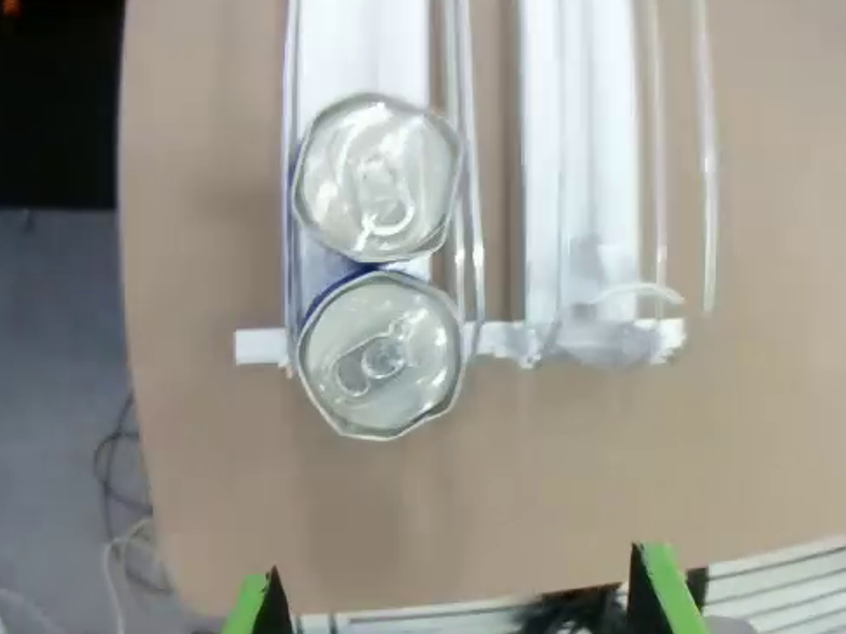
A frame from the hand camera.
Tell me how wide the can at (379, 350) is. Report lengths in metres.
Something like 0.052 metres.
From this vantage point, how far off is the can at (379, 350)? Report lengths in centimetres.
Roughly 18.7 centimetres from the viewpoint.
